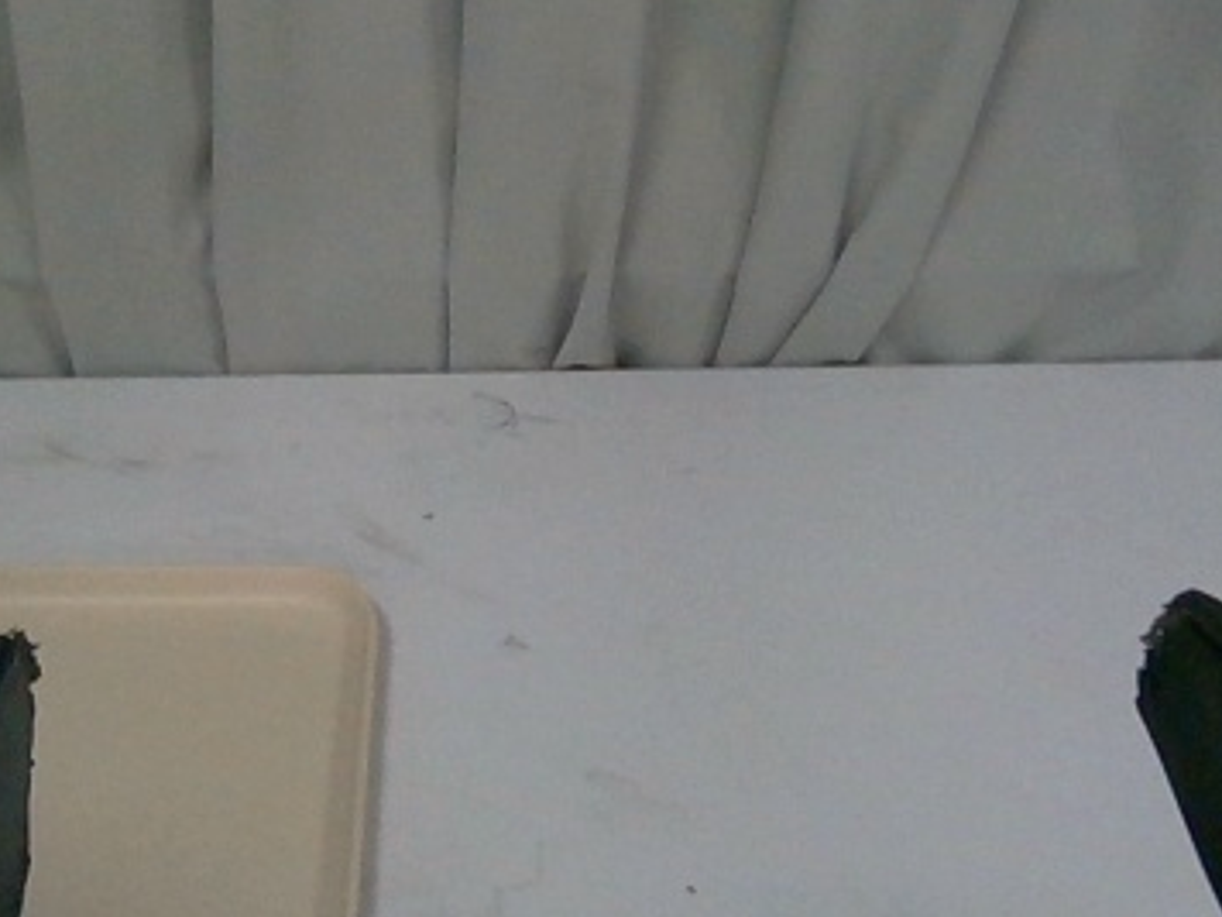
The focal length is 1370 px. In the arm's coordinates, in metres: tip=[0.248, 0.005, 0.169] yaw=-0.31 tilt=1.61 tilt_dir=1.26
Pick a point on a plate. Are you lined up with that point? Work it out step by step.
Plate: pixel (149, 870)
Going straight down, the gripper lands: below the image
Error right in the image ≈ -0.094 m
Error up in the image ≈ 0.200 m
Image right, in the arm's axes = (cos(yaw), sin(yaw)) = (cos(-0.31), sin(-0.31)) = (0.952, -0.305)
Image up, in the arm's axes = (-sin(yaw), cos(yaw)) = (0.305, 0.952)
Move = error right · image right + error up · image up = -0.094 · (0.952, -0.305) + 0.200 · (0.305, 0.952) = (-0.028, 0.219) m
New position = tip + move = (0.248, 0.005) + (-0.028, 0.219) = (0.220, 0.224) m
Length of the move = √((-0.028)² + 0.219²) = 0.221 m
Lined up (within 0.02 m)? 0.221 ≥ 0.02, so no
